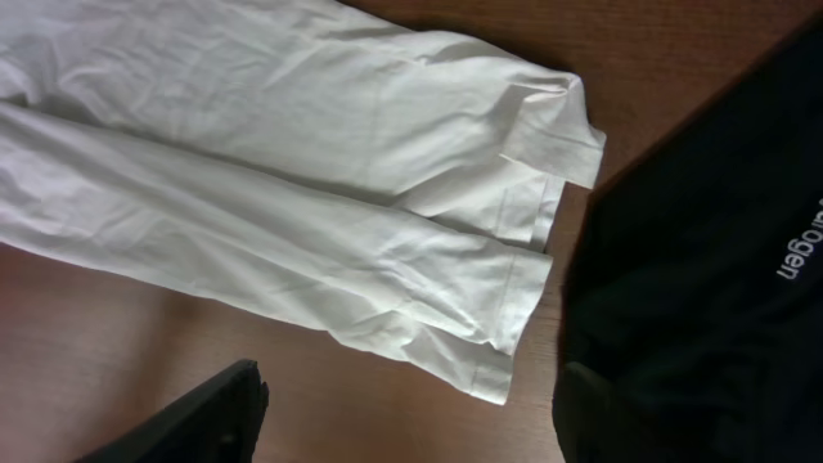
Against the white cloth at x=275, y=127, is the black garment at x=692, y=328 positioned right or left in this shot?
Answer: right
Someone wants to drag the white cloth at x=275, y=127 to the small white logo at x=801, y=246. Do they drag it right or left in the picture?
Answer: right
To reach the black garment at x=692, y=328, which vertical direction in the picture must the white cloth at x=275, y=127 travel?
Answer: down
